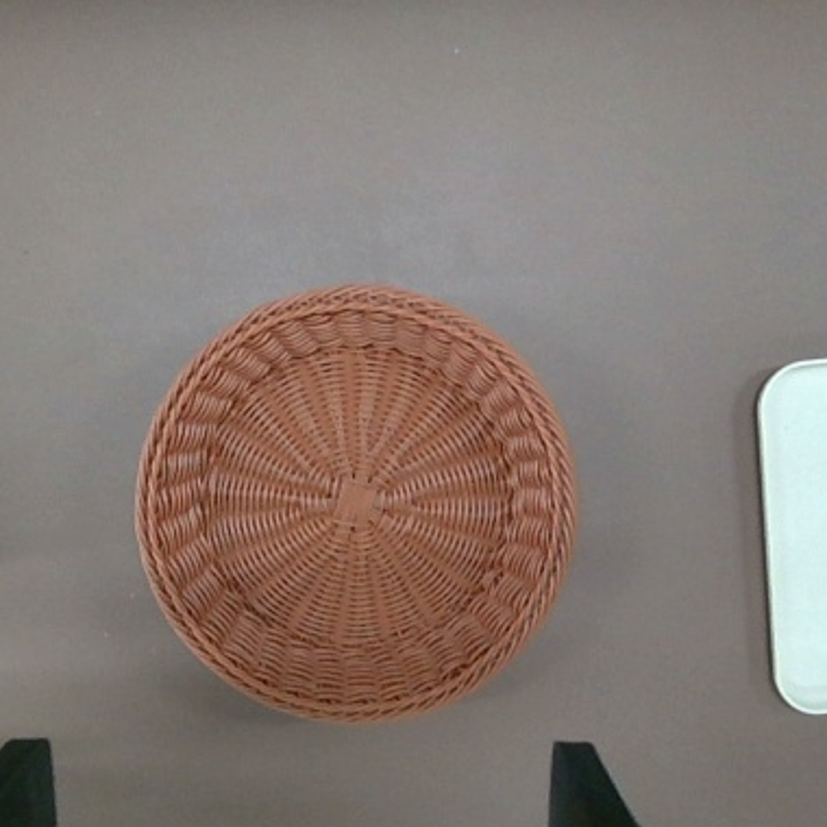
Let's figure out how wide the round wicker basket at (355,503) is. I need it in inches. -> roughly 11.4 in
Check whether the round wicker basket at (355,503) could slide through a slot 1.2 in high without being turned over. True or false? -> False
